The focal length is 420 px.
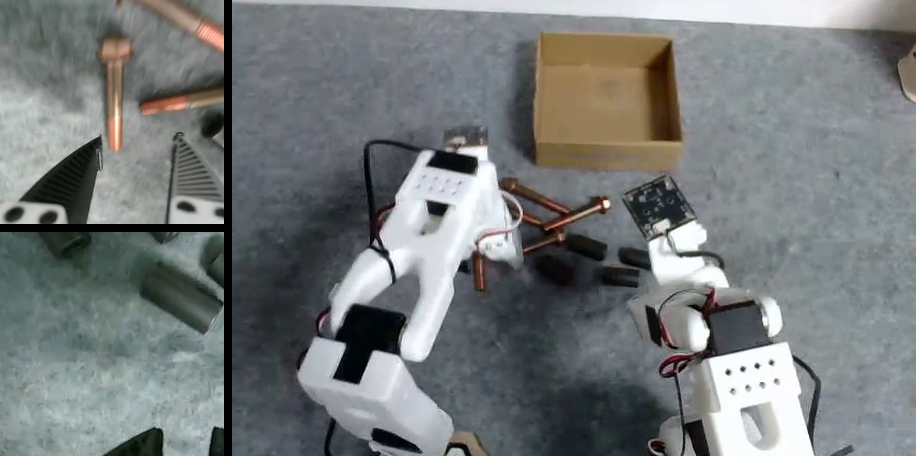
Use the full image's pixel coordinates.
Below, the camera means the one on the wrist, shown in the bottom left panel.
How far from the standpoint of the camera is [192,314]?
0.186m

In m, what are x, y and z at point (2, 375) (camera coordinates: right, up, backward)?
(-0.048, -0.014, -0.202)

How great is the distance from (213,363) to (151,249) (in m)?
0.060

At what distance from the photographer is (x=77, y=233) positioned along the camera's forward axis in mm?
189

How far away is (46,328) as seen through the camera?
201 millimetres

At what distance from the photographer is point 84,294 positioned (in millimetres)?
200

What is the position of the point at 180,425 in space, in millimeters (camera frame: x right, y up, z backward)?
(31, -38, -194)

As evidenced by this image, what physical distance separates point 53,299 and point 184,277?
0.197 feet

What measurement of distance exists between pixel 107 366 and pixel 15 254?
0.064 metres

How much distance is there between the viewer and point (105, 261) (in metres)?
0.199

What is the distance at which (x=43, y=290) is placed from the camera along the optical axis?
202 mm

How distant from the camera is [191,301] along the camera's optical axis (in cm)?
18.5

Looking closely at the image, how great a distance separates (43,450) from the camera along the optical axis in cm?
20.0
